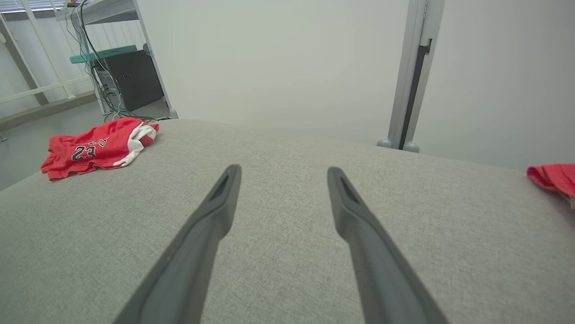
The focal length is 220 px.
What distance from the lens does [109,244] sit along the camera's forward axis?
0.226m

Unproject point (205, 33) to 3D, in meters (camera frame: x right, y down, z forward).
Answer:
(-0.281, -0.439, 0.756)

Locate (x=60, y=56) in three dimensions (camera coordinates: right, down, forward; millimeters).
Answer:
(-2307, -1056, 2116)

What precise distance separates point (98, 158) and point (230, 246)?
1.094 ft

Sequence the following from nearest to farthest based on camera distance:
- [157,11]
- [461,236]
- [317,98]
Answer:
[461,236], [317,98], [157,11]

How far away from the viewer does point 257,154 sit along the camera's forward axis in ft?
1.183

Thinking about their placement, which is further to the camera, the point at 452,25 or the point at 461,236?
the point at 452,25

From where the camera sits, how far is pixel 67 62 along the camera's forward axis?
85.36 inches

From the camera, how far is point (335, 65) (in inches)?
23.44

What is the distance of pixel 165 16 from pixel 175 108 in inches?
15.46

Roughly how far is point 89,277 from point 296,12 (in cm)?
66.7

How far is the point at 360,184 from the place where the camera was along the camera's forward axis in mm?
271

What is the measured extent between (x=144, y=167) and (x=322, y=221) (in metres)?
0.300

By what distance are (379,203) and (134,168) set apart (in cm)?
37.0

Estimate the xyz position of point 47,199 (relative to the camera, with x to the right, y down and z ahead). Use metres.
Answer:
(-0.356, 0.060, 0.309)

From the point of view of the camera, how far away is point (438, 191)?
25.3 cm

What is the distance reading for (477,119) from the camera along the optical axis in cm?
49.7

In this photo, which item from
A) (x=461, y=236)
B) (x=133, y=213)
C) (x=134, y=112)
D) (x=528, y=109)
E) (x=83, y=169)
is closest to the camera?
(x=461, y=236)

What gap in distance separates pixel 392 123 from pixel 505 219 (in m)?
0.427

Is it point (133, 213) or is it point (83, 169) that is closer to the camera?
point (133, 213)

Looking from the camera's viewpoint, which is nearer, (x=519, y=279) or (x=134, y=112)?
(x=519, y=279)

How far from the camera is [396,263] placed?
6.0cm

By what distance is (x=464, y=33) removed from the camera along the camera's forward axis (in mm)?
436
